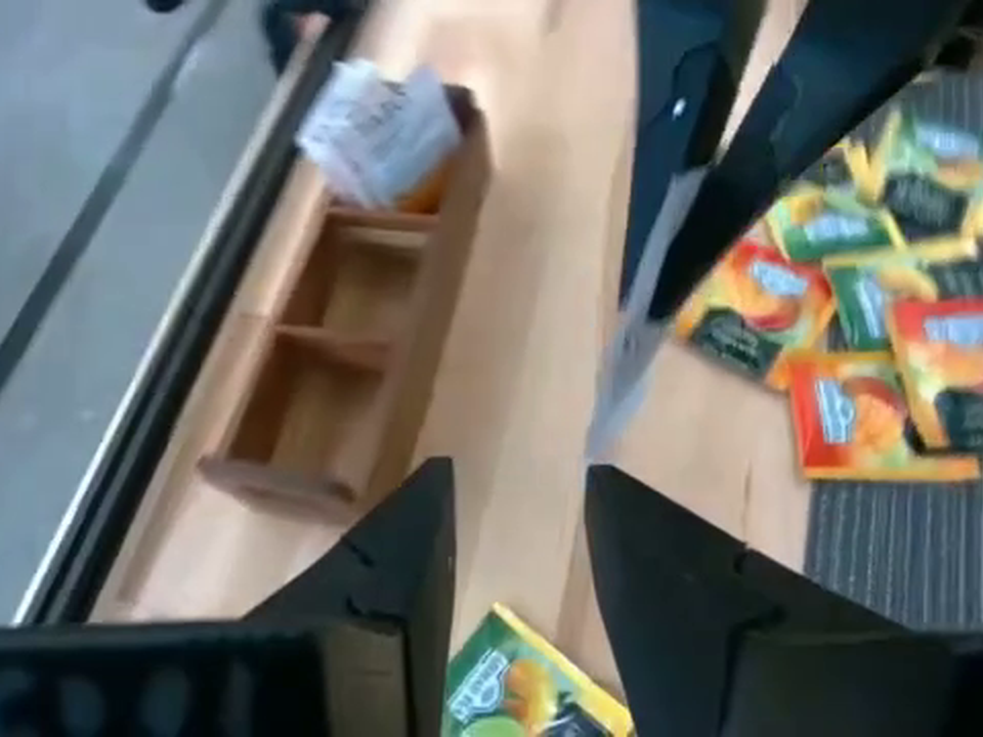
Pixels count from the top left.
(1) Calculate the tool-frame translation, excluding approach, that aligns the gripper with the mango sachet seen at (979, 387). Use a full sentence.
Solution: The sideways and vertical offset from the gripper's axis to the mango sachet seen at (979, 387) is 228 mm to the right and 55 mm down.
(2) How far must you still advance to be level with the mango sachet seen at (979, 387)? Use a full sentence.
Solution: Moving straight along its axis, the tool tip reaches the level of the mango sachet seen at (979, 387) after 190 mm.
